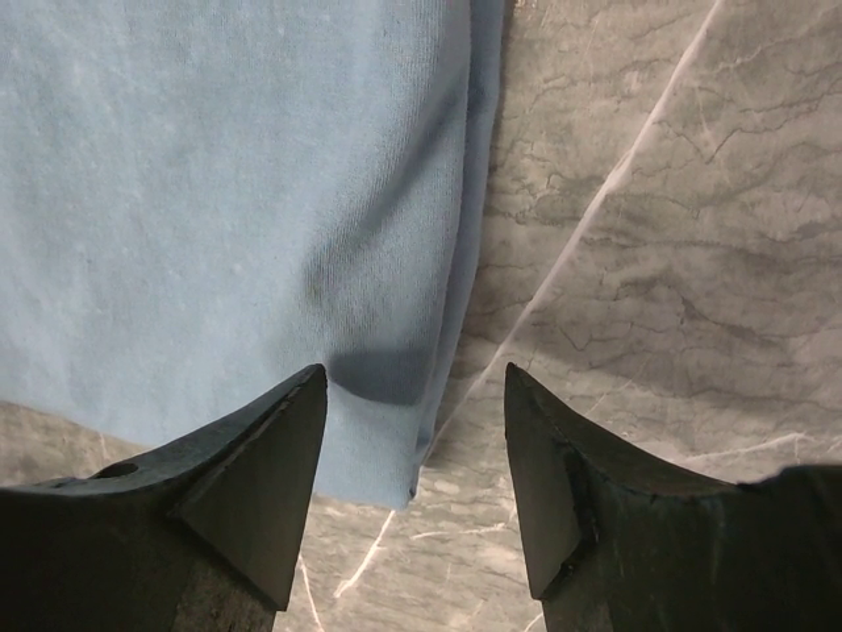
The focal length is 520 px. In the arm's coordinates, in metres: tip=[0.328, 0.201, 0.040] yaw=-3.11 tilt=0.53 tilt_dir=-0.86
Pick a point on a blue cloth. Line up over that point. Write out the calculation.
Blue cloth: pixel (244, 181)
Spot straight below the gripper: (417, 371)
Error right in the image ≈ -0.061 m
Error up in the image ≈ 0.049 m
Image right, in the arm's axes = (cos(yaw), sin(yaw)) = (cos(-3.11), sin(-3.11)) = (-1.000, -0.032)
Image up, in the arm's axes = (-sin(yaw), cos(yaw)) = (0.032, -1.000)
Move = error right × image right + error up × image up = -0.061 × (-1.000, -0.032) + 0.049 × (0.032, -1.000) = (0.063, -0.047) m
New position = tip + move = (0.328, 0.201) + (0.063, -0.047) = (0.391, 0.154) m
Length of the move = √(0.063² + (-0.047)²) = 0.079 m
Lined up already (within 0.02 m)? 0.079 ≥ 0.02, so no
